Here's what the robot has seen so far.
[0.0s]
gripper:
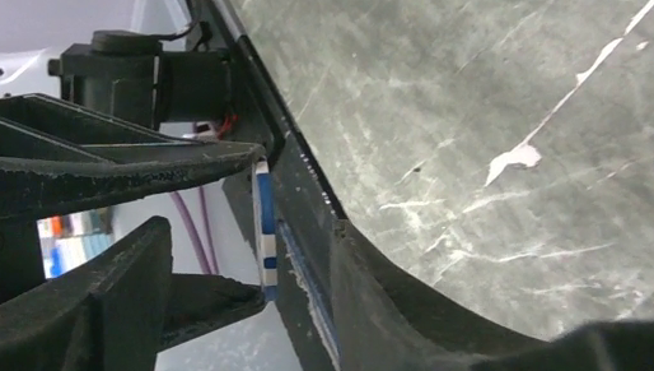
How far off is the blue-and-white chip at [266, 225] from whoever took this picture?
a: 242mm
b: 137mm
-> b
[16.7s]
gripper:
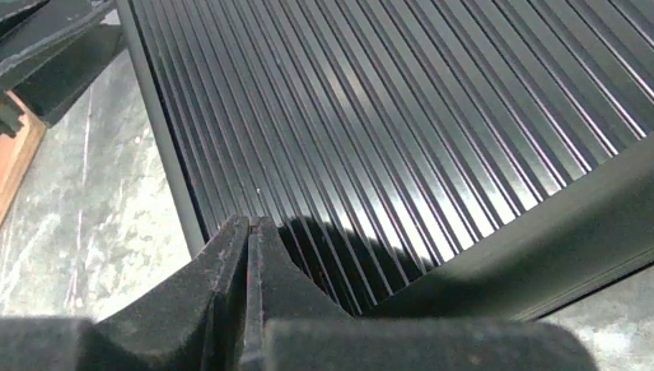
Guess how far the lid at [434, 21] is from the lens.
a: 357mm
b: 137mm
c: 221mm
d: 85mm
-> b
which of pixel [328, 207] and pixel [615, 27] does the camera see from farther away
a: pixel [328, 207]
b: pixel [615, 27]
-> a
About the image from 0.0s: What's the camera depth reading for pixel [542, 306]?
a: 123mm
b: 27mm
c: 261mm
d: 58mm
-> c
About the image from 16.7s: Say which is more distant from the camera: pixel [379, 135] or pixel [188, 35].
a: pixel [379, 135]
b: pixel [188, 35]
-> b
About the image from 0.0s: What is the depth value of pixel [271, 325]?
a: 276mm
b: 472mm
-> b
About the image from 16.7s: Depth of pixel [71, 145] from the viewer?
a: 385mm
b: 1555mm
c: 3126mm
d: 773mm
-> a
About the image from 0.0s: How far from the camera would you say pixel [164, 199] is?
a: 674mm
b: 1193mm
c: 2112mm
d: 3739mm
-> a
